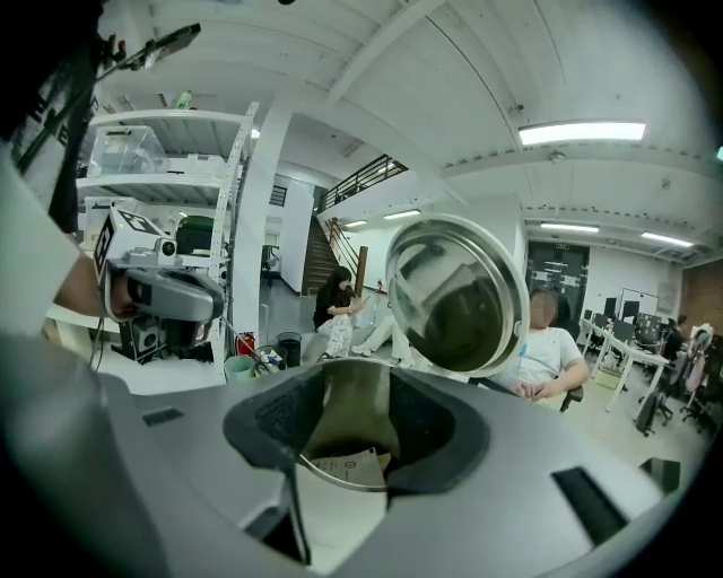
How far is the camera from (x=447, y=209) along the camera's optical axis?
357.1 centimetres

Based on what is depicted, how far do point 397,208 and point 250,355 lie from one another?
4738mm

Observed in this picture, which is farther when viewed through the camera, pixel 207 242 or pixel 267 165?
pixel 267 165

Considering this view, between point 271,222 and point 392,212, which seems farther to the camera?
point 271,222

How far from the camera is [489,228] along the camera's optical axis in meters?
2.829

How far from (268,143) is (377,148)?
133.2 cm

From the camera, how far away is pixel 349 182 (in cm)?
541.9

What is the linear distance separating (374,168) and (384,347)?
4.573m

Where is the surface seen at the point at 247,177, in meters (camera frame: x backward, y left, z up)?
(-1.073, 0.901, 0.845)

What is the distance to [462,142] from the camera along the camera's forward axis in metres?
1.642

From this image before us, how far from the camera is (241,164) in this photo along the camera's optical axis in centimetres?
109.6

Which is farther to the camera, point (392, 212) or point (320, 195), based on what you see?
point (320, 195)

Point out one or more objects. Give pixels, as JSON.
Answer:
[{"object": "pale tea bag", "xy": [349, 465]}]

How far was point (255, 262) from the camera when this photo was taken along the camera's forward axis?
1.222 m

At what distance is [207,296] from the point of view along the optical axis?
0.382 feet

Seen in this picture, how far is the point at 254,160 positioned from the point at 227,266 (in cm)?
90.2

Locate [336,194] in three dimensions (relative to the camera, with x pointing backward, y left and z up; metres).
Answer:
(-5.988, 0.956, 3.389)

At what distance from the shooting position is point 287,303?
3083 mm
